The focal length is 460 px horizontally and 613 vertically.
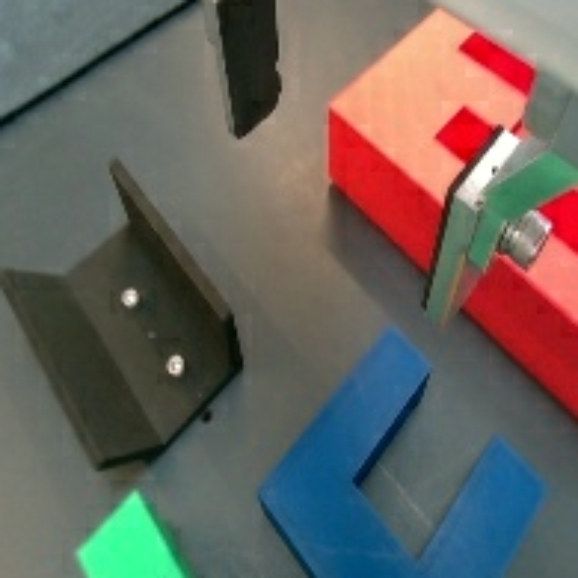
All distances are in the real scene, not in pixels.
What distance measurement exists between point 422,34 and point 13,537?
13.74 inches

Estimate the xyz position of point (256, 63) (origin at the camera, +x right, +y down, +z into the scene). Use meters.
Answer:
(-0.011, -0.060, 0.166)

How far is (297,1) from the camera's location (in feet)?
1.473

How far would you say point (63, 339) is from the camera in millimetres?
270

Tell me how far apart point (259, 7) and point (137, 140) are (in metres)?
0.246

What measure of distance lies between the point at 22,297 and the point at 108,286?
0.050 meters

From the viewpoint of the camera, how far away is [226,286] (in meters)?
0.311

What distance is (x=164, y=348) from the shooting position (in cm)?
28.6

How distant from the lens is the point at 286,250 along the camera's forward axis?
321mm

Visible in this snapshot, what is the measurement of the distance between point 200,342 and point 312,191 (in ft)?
0.398

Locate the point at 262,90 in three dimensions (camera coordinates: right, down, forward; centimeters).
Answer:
(-1.0, -5.6, 17.4)

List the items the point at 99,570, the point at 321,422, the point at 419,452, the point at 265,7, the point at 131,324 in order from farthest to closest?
the point at 131,324
the point at 419,452
the point at 321,422
the point at 99,570
the point at 265,7

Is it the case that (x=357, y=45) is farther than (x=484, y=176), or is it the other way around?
(x=357, y=45)

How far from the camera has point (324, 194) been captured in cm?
34.1

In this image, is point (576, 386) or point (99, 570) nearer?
point (99, 570)

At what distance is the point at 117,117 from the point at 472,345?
1.012ft

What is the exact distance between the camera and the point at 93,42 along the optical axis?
1.354ft

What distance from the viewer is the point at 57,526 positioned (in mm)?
251

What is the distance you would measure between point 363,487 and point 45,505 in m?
0.172

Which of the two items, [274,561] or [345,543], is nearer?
[345,543]

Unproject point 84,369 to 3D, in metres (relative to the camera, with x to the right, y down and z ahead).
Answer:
(-0.114, 0.034, 0.263)

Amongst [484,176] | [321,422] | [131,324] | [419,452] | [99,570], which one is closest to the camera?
[484,176]

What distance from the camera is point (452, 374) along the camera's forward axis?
274 millimetres
